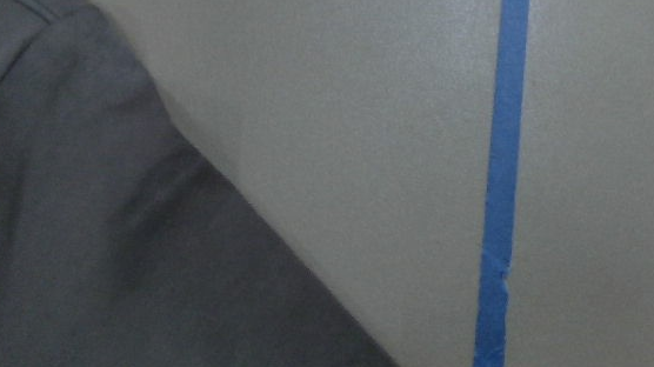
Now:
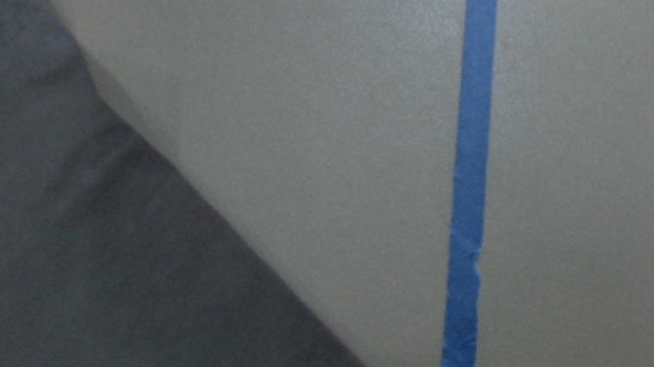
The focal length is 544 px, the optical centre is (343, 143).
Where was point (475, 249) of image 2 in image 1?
[504, 268]
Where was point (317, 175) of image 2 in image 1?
[361, 198]
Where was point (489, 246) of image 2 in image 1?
[517, 265]
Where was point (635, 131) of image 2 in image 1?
[651, 163]
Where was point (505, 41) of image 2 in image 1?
[533, 80]
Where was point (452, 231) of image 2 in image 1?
[483, 251]
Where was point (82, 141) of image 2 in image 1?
[154, 162]
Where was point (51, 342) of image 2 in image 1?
[123, 341]
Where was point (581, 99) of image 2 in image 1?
[602, 133]
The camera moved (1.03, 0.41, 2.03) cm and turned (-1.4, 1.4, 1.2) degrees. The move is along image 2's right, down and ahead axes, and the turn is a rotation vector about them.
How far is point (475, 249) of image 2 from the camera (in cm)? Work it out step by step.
In image 1: (504, 268)
Lens distortion: small
Without the rotation = (504, 268) rotated by (1.4, -1.4, -1.2) degrees = (491, 250)
Shift in x = 491 - 475 = 16 px
Pixels from centre = 491 - 343 = 148 px
Depth = (focal length × move right - pixels from centre × move ahead) / shift = (544 × 1.03 - 148 × 2.03) / 16 = (560.32 - 300.44) / 16 = 259.88 / 16 = 16.2 cm
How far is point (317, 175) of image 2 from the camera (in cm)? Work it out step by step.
In image 1: (361, 198)
Lens distortion: small
Without the rotation = (361, 198) rotated by (1.4, -1.4, -1.2) degrees = (349, 184)
Shift in x = 349 - 317 = 32 px
Pixels from centre = 349 - 343 = 6 px
Depth = (focal length × move right - pixels from centre × move ahead) / shift = (544 × 1.03 - 6 × 2.03) / 32 = (560.32 - 12.18) / 32 = 548.14 / 32 = 17.1 cm
